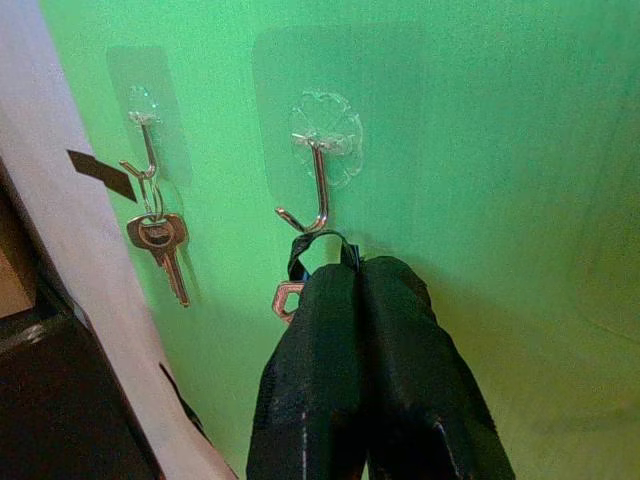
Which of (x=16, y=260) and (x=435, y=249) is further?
(x=16, y=260)

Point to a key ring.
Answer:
[317, 250]

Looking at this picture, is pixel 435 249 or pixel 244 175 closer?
pixel 435 249

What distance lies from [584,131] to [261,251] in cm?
10.7

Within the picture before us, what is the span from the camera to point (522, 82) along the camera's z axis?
0.068m

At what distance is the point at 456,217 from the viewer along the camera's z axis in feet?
0.291

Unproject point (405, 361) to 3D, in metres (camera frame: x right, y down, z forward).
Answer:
(0.014, 0.020, 0.064)

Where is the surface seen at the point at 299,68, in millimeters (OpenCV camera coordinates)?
(-5, -42, 101)

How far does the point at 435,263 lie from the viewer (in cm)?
9.8

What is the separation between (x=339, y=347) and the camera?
0.222 ft

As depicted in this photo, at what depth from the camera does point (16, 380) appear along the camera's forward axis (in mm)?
544

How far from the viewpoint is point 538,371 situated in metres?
0.091

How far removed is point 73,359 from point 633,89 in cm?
69.8

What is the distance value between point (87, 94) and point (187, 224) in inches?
3.65

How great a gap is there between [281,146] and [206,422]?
0.283 meters

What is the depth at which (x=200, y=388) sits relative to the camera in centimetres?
28.8

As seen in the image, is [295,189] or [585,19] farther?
[295,189]

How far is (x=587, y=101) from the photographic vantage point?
0.207 ft
